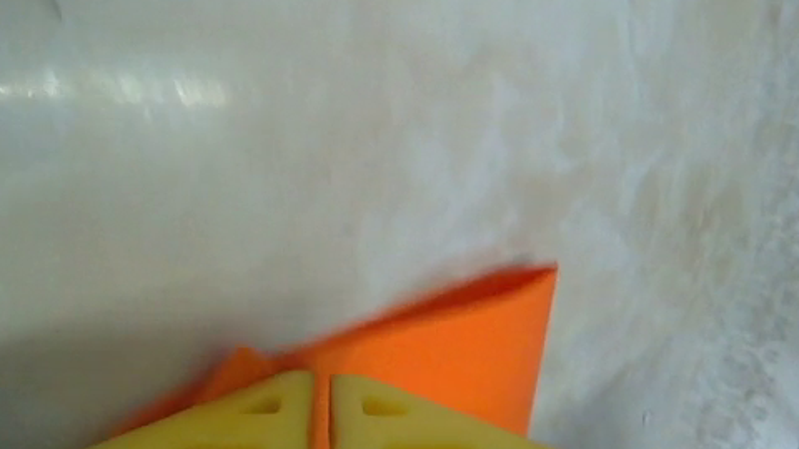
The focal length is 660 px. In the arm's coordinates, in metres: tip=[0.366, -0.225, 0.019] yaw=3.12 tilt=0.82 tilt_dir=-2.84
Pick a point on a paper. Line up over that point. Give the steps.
Paper: pixel (461, 336)
Going straight down, the gripper lands at: (302, 394)
Error right in the picture ~ 0.035 m
Error up in the picture ~ -0.001 m
Picture right, in the arm's axes = (cos(yaw), sin(yaw)) = (cos(3.12), sin(3.12)) = (-1.000, 0.022)
Picture up, in the arm's axes = (-sin(yaw), cos(yaw)) = (-0.022, -1.000)
Move = error right * picture right + error up * picture up = 0.035 * (-1.000, 0.022) + (-0.001) * (-0.022, -1.000) = (-0.035, 0.002) m
New position = tip + move = (0.366, -0.225) + (-0.035, 0.002) = (0.331, -0.223) m
Length of the move = sqrt((-0.035)**2 + 0.002**2) = 0.035 m
Lined up to begin with (within 0.02 m)? 0.035 >= 0.02, so no
